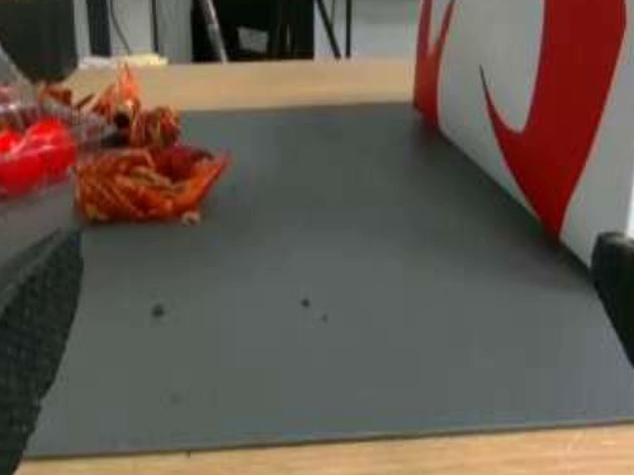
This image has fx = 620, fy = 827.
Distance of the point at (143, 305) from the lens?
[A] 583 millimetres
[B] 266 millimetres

[B]

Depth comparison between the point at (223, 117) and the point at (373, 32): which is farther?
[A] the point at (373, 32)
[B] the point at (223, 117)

[A]

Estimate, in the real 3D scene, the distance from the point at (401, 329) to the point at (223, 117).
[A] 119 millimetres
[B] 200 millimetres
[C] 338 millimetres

[C]

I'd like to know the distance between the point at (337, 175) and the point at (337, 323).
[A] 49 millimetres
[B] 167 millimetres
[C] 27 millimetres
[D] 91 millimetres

[B]

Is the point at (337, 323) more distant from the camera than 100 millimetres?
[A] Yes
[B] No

[A]

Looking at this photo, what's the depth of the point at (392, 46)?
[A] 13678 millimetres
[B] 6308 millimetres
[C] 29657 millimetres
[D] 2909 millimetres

[D]

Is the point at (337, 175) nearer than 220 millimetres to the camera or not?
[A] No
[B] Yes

[A]

